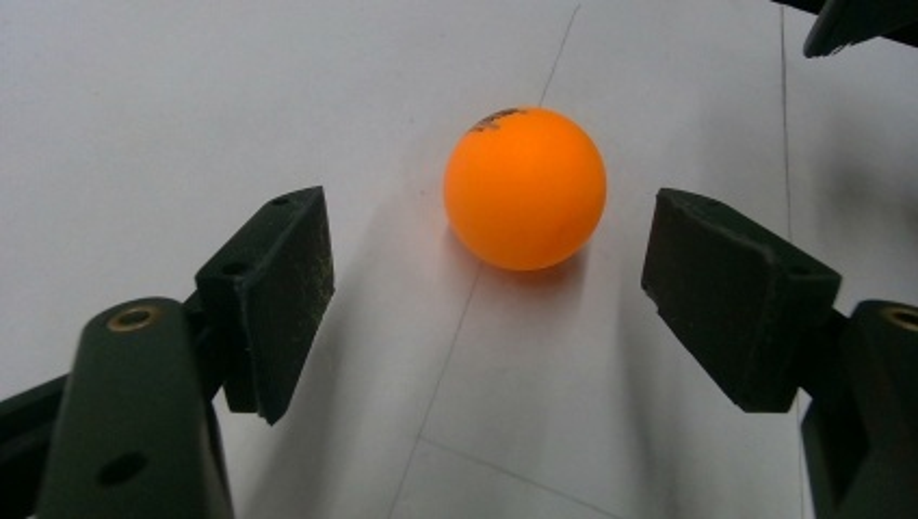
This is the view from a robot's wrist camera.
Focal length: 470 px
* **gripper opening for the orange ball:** 0.04 metres.
